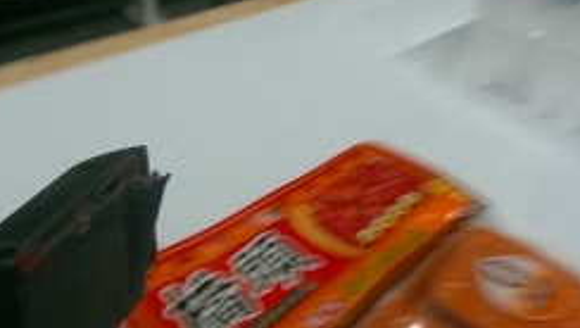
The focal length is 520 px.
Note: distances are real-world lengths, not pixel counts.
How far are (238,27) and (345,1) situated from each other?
0.416 ft

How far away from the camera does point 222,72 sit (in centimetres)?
38.2

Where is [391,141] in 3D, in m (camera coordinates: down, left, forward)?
(-0.015, -0.065, 0.327)

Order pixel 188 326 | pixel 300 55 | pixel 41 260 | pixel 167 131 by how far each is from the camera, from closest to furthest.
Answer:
pixel 41 260 < pixel 188 326 < pixel 167 131 < pixel 300 55

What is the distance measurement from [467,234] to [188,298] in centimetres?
12.9

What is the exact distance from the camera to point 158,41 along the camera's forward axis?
423mm

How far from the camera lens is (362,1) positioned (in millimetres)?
511

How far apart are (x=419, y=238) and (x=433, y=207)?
0.087 ft

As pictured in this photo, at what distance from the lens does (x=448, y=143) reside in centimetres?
32.9

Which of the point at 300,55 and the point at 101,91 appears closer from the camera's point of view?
the point at 101,91

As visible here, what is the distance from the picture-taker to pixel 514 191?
0.972 feet

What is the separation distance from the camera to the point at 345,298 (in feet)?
0.702

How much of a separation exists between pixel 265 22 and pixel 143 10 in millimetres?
1504

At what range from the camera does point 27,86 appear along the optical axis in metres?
0.354

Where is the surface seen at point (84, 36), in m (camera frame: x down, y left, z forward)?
(-0.429, 0.688, 1.783)

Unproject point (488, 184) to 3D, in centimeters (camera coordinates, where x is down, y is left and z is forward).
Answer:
(1.2, -11.9, 30.0)

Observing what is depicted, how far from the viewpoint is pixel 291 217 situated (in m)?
0.259

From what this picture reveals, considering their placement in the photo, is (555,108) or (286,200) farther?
(555,108)

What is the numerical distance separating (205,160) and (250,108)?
0.062 meters

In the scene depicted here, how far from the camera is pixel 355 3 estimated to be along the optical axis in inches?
19.93

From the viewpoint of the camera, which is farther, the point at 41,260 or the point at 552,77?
the point at 552,77

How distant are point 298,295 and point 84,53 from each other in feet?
0.962

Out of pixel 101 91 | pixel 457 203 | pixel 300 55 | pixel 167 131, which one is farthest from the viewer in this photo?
pixel 300 55
